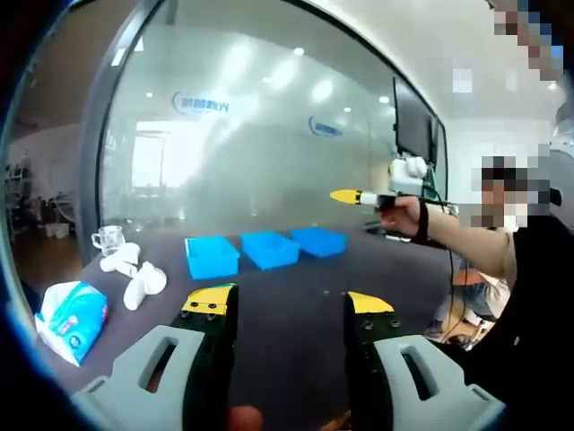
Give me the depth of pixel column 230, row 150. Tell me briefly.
27.4in, roughly.
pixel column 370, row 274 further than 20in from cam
no
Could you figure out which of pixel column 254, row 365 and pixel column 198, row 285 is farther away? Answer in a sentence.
Pixel column 198, row 285 is more distant.
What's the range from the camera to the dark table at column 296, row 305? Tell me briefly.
Somewhere near 12.0in.
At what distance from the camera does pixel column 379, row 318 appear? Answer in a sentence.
It's about 2.8in away.
